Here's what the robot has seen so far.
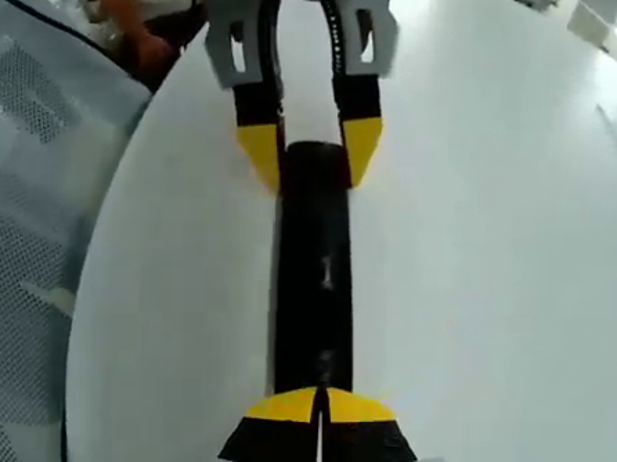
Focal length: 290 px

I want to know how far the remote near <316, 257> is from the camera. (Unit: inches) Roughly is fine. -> 6 inches
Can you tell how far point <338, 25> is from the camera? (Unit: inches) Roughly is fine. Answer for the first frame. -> 5 inches
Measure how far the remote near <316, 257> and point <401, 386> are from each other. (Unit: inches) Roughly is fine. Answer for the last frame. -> 3 inches
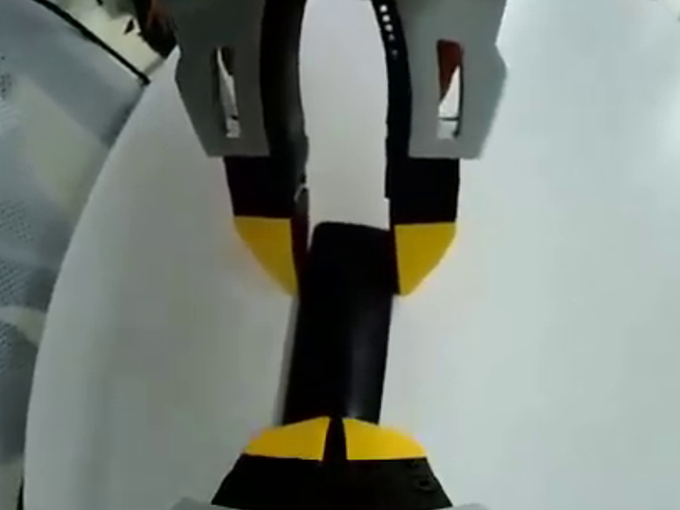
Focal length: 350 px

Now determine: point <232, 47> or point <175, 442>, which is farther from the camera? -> Point <175, 442>
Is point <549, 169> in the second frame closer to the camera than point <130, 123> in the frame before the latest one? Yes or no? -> Yes
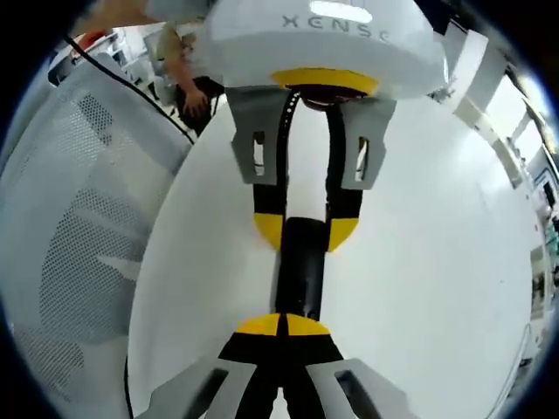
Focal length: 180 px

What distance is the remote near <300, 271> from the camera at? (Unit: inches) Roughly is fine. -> 6 inches
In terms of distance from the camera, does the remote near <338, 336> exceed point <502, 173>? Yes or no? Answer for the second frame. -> No
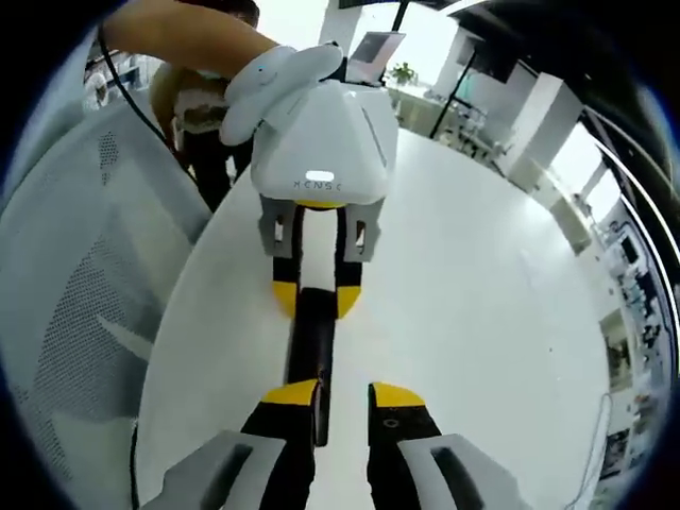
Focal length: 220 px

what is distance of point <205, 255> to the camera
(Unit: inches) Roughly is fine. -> 9 inches
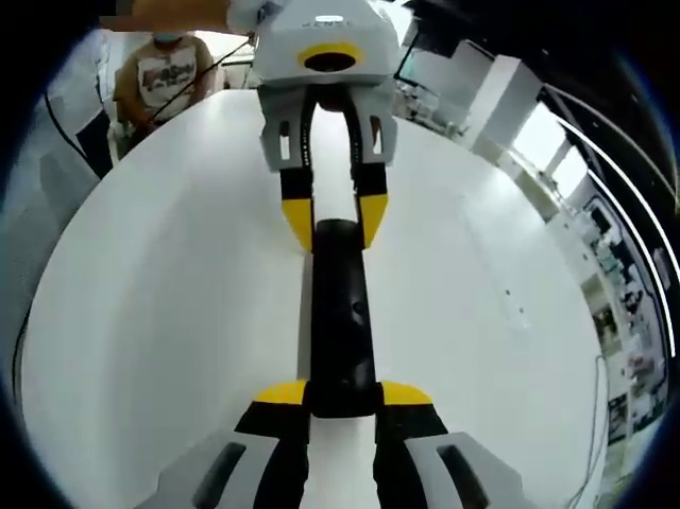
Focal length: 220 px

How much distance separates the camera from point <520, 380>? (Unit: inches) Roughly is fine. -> 7 inches
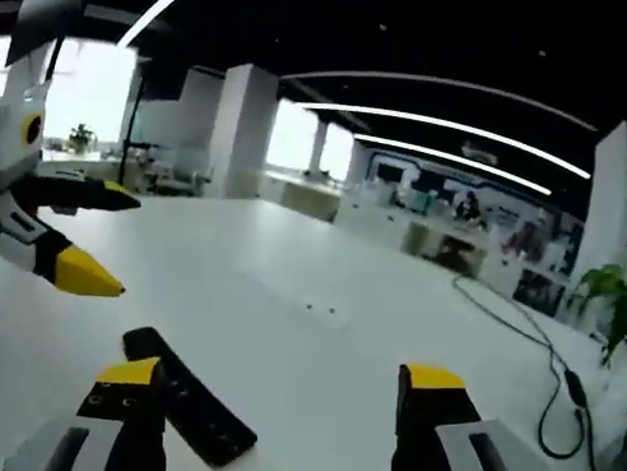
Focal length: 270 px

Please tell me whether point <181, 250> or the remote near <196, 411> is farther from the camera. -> Point <181, 250>
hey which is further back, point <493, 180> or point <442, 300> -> Point <493, 180>
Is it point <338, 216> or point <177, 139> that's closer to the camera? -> Point <338, 216>
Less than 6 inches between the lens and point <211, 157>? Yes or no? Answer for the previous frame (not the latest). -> No
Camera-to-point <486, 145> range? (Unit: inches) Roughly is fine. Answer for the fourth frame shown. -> 83 inches
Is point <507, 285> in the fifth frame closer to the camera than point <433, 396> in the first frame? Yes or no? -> No
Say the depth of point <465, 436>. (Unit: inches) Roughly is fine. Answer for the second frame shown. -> 5 inches
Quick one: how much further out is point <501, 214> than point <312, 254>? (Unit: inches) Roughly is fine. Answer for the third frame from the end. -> 8 inches
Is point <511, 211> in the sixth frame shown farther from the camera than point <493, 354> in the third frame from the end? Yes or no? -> Yes
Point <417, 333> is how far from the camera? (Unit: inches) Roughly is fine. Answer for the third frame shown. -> 5 inches
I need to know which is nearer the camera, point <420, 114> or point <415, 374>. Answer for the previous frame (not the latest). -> Point <415, 374>
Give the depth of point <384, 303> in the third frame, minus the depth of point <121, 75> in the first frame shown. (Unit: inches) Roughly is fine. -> -2 inches
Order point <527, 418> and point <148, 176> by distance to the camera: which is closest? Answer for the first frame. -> Point <527, 418>
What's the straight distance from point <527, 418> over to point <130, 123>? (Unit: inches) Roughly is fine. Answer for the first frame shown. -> 16 inches
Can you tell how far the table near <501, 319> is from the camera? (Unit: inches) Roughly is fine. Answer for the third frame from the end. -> 11 inches
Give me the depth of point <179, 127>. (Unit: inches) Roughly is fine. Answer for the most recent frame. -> 137 inches
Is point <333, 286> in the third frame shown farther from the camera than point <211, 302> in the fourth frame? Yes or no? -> No
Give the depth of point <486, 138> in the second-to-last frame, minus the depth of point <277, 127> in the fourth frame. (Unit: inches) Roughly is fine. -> 94 inches
